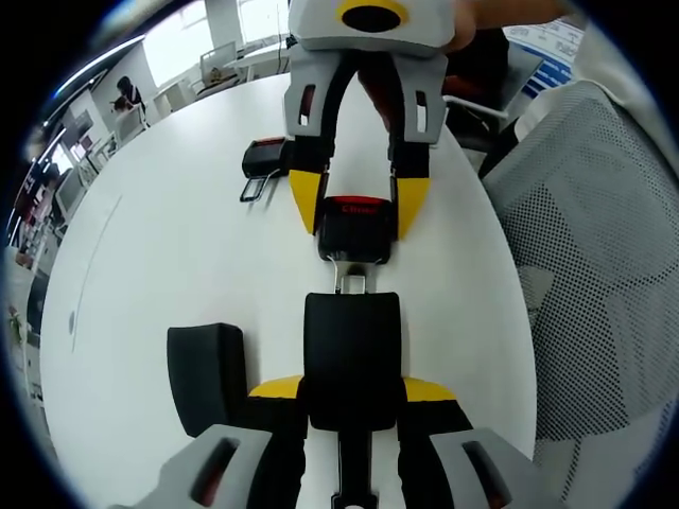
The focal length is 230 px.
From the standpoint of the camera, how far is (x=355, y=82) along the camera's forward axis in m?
0.331

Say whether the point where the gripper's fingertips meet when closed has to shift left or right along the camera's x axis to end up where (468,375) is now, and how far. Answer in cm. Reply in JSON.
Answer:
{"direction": "right", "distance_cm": 7.4}

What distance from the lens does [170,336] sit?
104mm

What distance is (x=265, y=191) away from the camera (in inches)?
7.58

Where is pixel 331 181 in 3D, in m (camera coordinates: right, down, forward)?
(-0.017, -0.082, 0.194)

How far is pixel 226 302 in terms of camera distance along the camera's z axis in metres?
0.146

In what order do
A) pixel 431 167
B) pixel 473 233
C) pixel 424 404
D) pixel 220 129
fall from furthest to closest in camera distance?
1. pixel 220 129
2. pixel 431 167
3. pixel 473 233
4. pixel 424 404

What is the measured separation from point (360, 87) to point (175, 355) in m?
0.466

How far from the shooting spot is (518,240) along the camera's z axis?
0.176 metres

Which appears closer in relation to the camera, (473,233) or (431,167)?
(473,233)

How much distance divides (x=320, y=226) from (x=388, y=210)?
47 millimetres

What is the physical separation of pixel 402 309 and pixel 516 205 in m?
0.162

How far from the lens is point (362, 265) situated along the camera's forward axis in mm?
152

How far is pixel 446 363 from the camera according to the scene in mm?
127

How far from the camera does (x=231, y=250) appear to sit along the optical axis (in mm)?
165

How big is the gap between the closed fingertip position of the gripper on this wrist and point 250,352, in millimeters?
71

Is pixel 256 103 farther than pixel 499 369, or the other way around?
pixel 256 103

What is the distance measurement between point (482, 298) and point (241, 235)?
196mm

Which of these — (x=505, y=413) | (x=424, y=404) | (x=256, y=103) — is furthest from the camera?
(x=256, y=103)

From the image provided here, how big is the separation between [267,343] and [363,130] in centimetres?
24.9

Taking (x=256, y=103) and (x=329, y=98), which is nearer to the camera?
(x=329, y=98)

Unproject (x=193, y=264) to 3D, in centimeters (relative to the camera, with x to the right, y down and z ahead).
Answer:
(-13.5, -0.6, 16.1)

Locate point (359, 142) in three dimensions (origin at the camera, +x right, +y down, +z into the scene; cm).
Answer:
(1.0, -14.4, 22.3)

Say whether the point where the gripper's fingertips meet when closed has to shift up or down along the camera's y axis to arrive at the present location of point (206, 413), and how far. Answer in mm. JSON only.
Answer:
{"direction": "down", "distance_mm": 22}

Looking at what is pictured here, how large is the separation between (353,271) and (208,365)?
0.109 m

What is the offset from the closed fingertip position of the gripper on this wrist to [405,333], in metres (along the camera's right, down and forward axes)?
(0.032, -0.019, 0.021)

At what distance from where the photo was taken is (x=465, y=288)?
0.485ft
